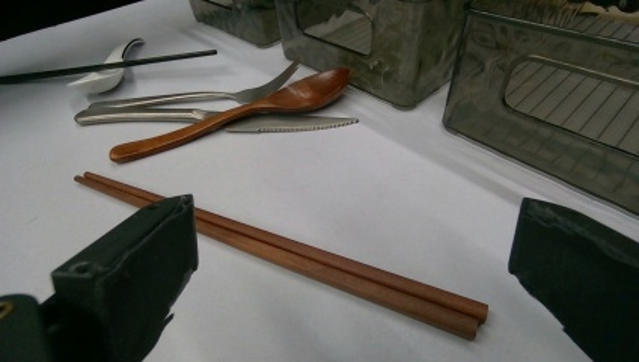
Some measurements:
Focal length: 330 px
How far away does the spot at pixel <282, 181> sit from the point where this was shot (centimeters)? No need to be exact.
20cm
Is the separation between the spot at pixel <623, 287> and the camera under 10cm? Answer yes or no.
yes
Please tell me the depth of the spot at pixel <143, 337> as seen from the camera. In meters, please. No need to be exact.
0.07m
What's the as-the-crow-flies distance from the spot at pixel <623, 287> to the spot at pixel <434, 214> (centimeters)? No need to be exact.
11cm
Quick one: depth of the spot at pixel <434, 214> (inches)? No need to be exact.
7in
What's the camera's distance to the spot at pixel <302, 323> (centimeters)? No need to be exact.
14cm
